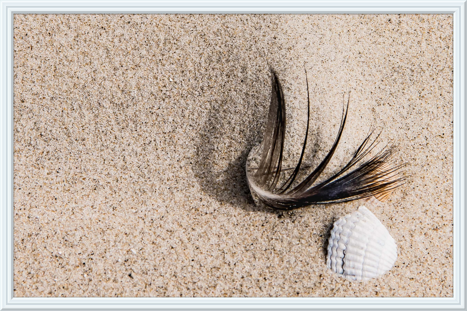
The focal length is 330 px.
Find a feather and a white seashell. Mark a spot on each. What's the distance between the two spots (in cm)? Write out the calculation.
Feather: pixel (306, 189), depth ≈ 12.5 cm
White seashell: pixel (360, 246), depth ≈ 12.9 cm
Gap across the image ≈ 3.1 cm
Depth gap = 12.9 − 12.5 = 0.4 cm
Distance = √(gap across the image² + depth gap²) = √(3.1² + 0.4²) = 3.1 cm
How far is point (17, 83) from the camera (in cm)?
13.8
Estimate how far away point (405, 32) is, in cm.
14.9
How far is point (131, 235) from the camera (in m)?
0.131
